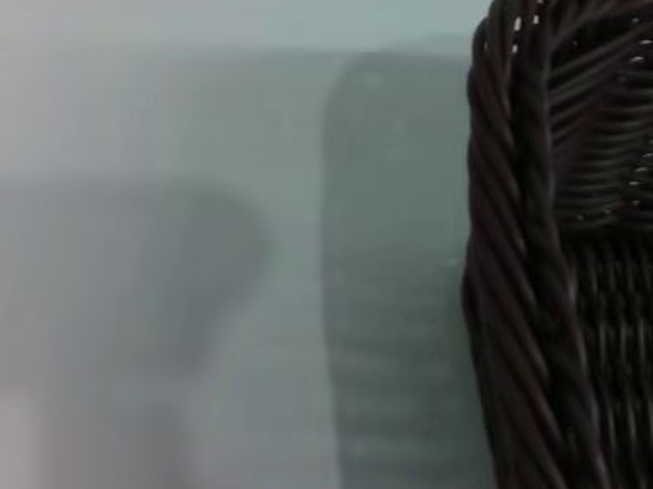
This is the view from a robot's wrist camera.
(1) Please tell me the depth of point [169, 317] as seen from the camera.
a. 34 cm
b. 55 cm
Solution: a.
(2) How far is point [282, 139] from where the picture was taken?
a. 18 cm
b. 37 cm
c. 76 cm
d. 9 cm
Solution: b.
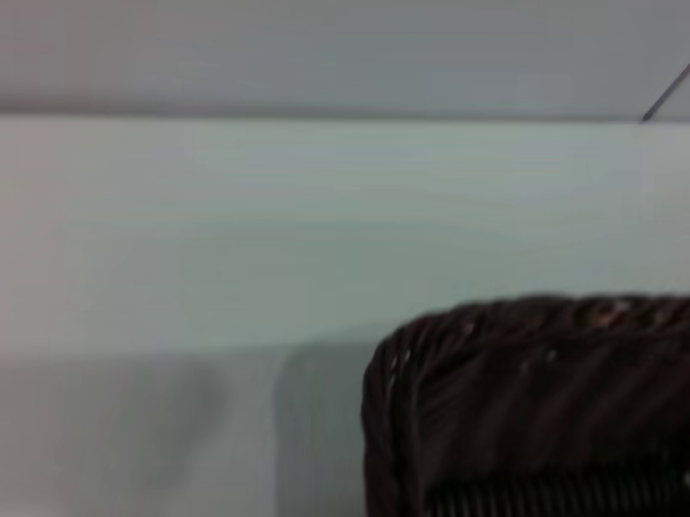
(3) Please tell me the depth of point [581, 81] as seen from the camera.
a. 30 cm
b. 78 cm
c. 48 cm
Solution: c.
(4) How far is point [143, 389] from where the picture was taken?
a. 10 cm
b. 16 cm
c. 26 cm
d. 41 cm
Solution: d.
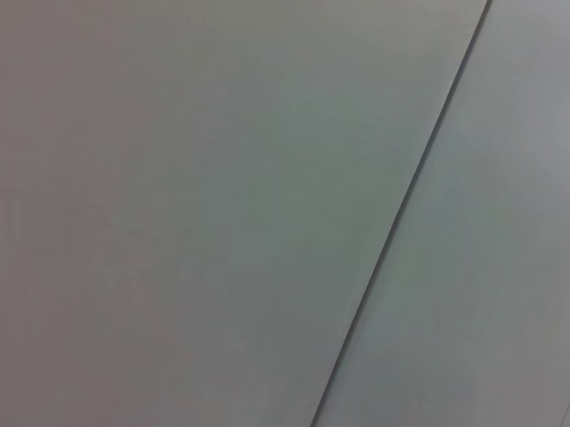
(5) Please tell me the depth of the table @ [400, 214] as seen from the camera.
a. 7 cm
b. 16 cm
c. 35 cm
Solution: c.
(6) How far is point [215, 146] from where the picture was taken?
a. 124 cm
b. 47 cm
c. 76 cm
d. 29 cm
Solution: d.
